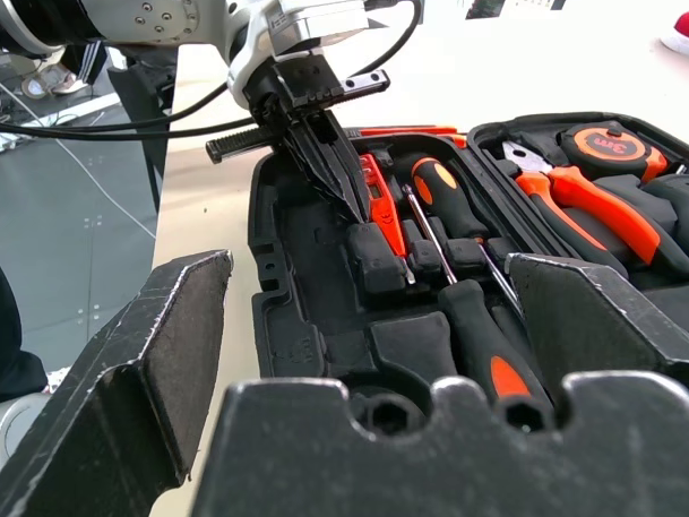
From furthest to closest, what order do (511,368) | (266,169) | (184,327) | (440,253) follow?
(266,169), (440,253), (511,368), (184,327)

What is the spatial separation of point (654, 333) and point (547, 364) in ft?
0.094

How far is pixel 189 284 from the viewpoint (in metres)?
0.076

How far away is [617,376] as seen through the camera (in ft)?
0.175

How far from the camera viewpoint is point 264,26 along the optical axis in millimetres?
220

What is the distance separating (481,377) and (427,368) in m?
0.021

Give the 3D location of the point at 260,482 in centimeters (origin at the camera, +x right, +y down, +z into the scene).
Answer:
(-0.8, 2.1, 4.3)

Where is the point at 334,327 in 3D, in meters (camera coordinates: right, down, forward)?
(-0.005, 0.031, 0.206)

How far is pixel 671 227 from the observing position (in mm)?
240

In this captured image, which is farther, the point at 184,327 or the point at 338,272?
the point at 338,272

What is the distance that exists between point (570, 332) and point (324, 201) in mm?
218

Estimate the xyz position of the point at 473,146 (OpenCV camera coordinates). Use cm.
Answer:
(8.8, -7.7, 30.4)

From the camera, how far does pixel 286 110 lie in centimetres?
24.8

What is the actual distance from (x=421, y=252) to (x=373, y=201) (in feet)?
0.172

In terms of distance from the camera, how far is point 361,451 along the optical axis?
4.5 centimetres

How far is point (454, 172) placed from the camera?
0.959ft

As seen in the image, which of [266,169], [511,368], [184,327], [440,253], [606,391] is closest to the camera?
[606,391]

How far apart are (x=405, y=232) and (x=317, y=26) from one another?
0.112 metres

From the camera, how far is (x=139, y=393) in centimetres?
6.1

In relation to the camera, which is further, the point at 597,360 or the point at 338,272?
the point at 338,272

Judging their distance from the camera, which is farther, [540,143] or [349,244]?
[540,143]

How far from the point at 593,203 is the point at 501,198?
5.2 centimetres

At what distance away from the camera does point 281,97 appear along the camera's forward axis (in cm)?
24.6
